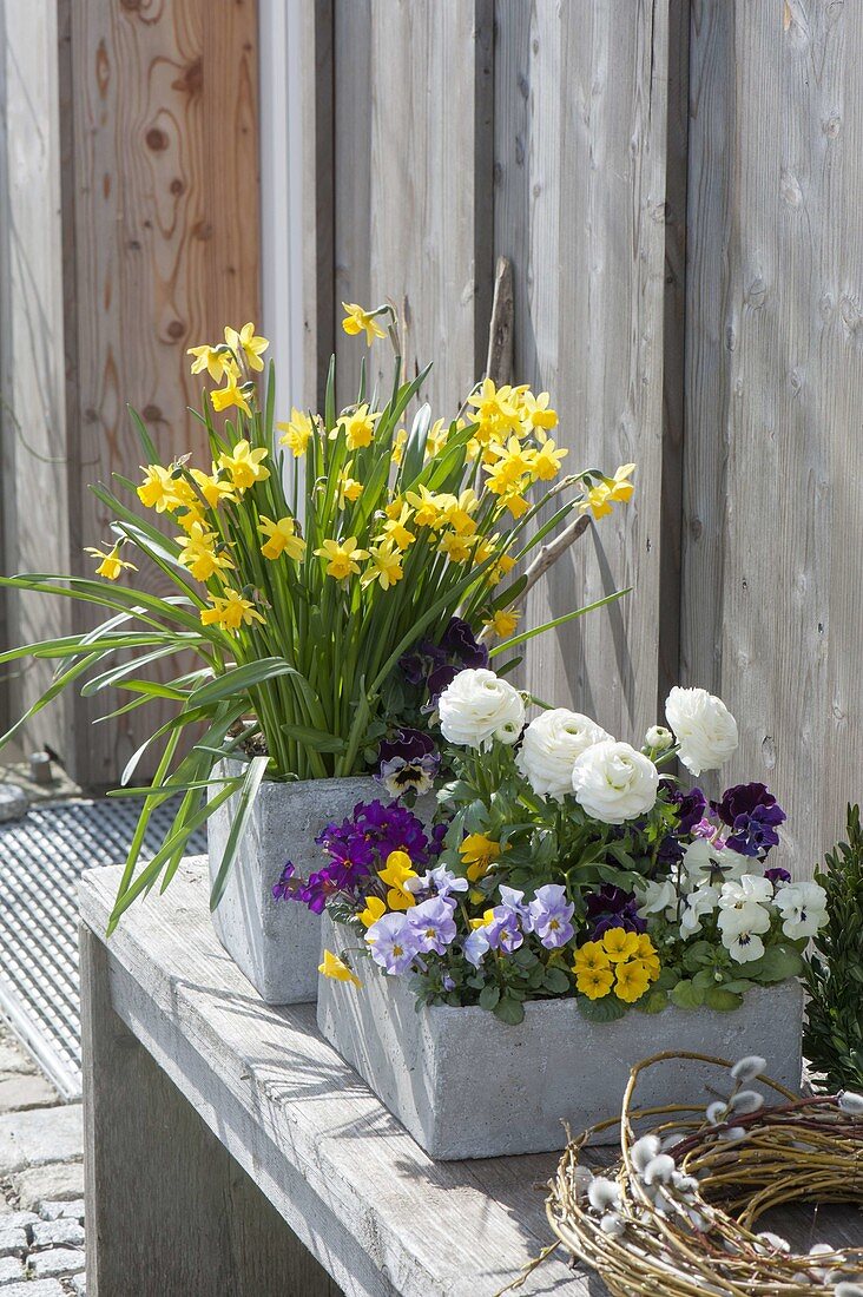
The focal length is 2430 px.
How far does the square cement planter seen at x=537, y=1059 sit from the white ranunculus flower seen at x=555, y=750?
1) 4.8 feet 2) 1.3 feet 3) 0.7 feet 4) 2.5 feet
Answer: 3
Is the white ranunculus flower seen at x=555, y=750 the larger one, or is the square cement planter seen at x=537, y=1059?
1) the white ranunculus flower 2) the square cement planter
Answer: 2
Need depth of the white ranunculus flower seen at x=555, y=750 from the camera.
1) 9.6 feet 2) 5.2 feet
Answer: 2
